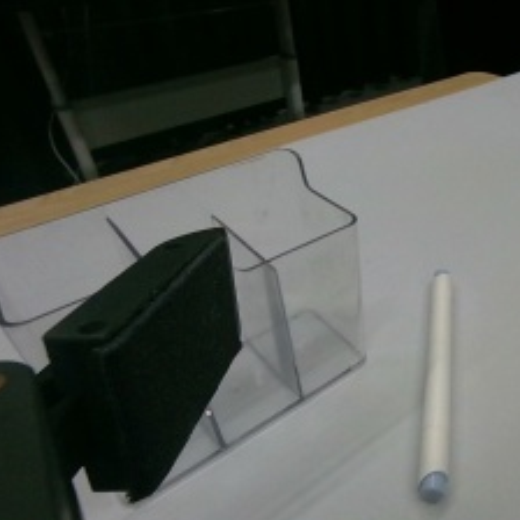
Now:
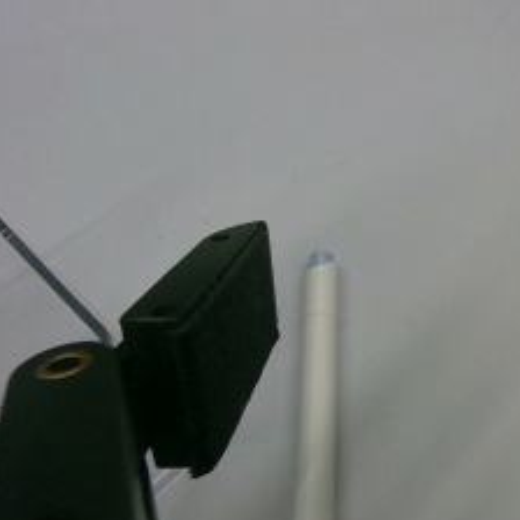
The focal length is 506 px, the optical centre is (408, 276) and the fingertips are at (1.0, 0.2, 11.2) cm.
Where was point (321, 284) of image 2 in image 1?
[442, 289]
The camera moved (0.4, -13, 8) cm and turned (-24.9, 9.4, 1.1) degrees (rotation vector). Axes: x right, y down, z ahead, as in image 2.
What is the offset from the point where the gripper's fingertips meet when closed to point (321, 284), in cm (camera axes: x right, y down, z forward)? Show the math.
In image 1: (442, 289)
Lens distortion: small
With the camera's turn undone = (442, 289) rotated by (24.9, -9.4, -1.1) degrees = (355, 56)
Parallax in y = 56 - 284 = -228 px
Pixels from centre = 56 - 276 = -220 px
Depth = (focal length · move down - pixels from centre · move ahead) / parallax = (506 · (-13) - (-220) · 8) / (-228) = (-6578 - (-1760)) / (-228) = -4818 / (-228) = 21.1 cm
Right of the camera = (x - centre x) · depth / focal length = (321 - 408) · 21.1 / 506 = -3.6 cm
Down from the camera = (y - centre y) · depth / focal length = (284 - 276) · 21.1 / 506 = 0.3 cm
From the fingertips = (right, down, depth) - fingertips = (-3.6, 0.3, 21.1) - (1.0, 0.2, 11.2) = (-4.6, 0.1, 9.9) cm
Is that point where the fingertips would close? no
